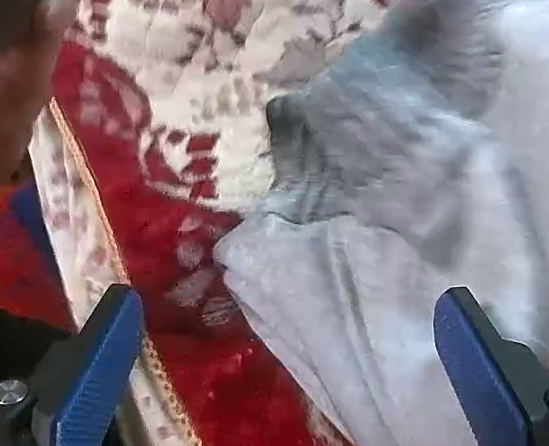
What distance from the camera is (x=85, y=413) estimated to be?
0.266 feet

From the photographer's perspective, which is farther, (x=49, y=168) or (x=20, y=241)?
(x=20, y=241)

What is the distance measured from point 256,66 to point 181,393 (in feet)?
1.104

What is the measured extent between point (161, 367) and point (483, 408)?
189 mm

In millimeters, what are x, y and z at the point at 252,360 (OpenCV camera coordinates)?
(-11, 68, 238)

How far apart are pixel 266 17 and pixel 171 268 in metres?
0.333

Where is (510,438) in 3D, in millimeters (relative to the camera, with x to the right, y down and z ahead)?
(40, 39, 73)

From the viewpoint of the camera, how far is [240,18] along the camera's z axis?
1.617 feet

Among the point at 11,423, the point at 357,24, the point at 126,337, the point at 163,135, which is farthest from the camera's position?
the point at 357,24

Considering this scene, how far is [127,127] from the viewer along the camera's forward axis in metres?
0.413

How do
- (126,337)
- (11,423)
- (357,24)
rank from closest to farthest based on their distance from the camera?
1. (11,423)
2. (126,337)
3. (357,24)

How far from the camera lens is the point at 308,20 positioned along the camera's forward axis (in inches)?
19.96

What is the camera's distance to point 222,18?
1.605 feet

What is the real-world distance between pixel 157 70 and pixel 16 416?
0.434m

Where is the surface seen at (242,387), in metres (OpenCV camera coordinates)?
(-0.016, 0.080, 0.231)

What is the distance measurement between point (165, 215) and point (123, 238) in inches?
1.26

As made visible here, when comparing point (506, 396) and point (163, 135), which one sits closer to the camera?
point (506, 396)

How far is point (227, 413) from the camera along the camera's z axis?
223 millimetres

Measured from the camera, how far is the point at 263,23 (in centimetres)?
49.8

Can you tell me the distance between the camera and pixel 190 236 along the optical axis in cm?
29.4

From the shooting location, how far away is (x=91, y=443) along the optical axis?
0.081 meters

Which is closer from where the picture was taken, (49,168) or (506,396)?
(506,396)

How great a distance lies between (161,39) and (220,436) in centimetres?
39.3
